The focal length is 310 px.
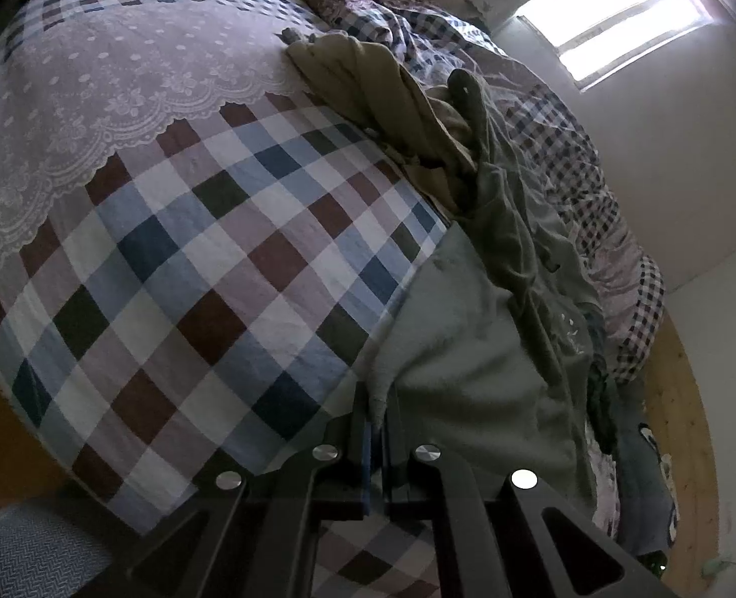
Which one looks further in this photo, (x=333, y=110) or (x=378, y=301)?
(x=333, y=110)

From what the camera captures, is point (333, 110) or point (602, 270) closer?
point (333, 110)

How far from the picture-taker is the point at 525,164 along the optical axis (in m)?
0.608

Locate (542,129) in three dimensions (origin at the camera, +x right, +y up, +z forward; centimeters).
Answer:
(48.9, 48.7, 68.2)

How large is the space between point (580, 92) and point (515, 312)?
129.6 cm

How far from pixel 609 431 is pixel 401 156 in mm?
677

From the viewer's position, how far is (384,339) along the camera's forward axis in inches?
6.86

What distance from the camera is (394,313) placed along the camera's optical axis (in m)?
0.188

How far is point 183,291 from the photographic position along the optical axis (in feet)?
0.392

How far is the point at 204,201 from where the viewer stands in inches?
5.35

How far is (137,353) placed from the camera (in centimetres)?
10.2

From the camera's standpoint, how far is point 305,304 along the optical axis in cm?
15.2

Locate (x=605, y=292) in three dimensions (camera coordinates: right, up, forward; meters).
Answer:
(0.766, 0.030, 0.788)

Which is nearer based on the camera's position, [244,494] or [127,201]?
[244,494]

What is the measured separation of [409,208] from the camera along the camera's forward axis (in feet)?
0.814

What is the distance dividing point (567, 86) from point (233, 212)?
4.756 ft

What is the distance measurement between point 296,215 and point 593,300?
0.730m

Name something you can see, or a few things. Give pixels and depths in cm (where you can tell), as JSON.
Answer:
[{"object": "pale lace-edged cover", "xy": [85, 113]}, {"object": "grey-green garment", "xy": [468, 360], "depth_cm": 21.0}, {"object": "smaller check", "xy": [569, 148], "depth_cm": 72.0}, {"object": "window", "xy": [624, 27]}, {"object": "tan garment", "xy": [378, 93], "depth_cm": 22.9}]
